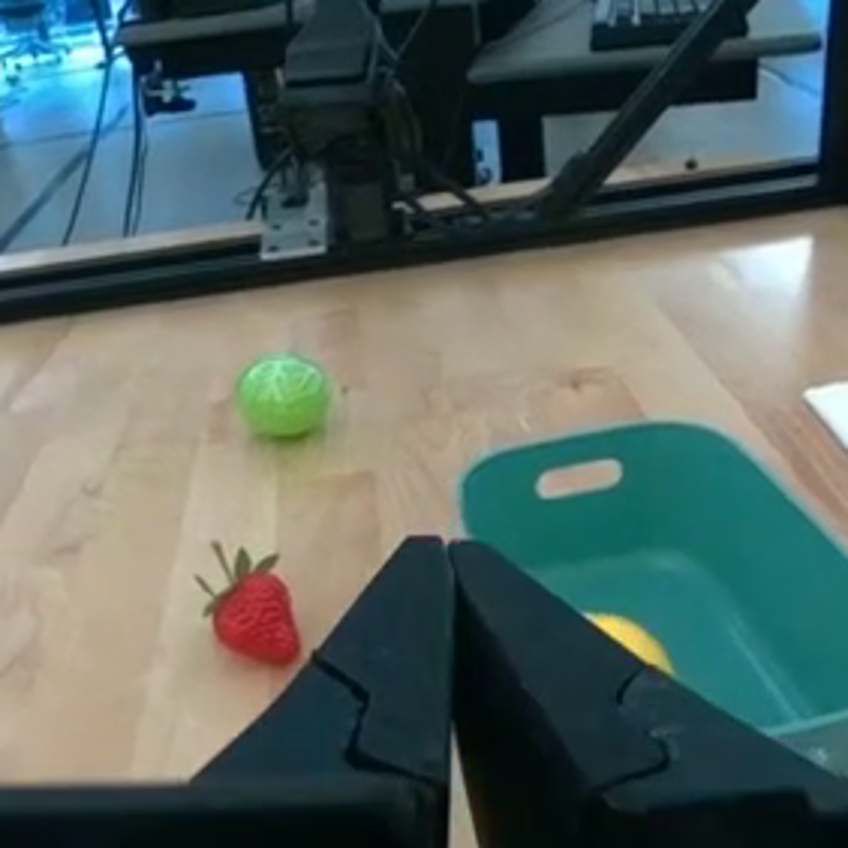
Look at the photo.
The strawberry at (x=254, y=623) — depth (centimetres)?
36.7 centimetres
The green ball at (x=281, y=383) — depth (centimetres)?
50.8 centimetres
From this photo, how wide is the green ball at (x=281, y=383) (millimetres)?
47 millimetres
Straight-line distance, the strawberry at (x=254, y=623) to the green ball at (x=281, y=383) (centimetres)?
17.1 centimetres
